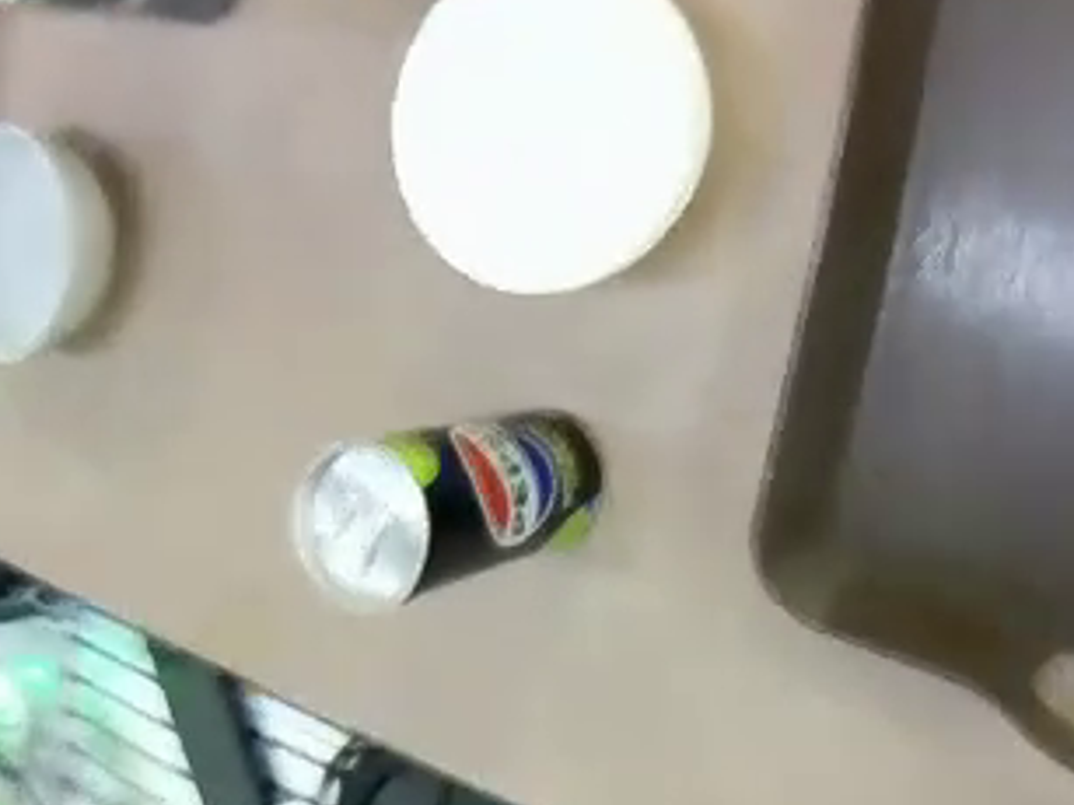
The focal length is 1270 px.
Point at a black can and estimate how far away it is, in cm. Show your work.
Position in the image: (432, 505)
Opposite edges: (432, 430), (462, 577)
Size in pixels = sqrt((462 - 432)^2 + (577 - 430)^2) = 150 px
True size ≈ 4.7 cm
Distance = focal length * true size / size in pixels = 1270 * 4.7 / 150 = 39.8 cm
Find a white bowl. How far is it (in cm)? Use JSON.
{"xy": [19, 236], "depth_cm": 55.2}
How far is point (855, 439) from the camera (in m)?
0.410
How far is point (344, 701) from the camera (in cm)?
55.5
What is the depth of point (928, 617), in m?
0.400
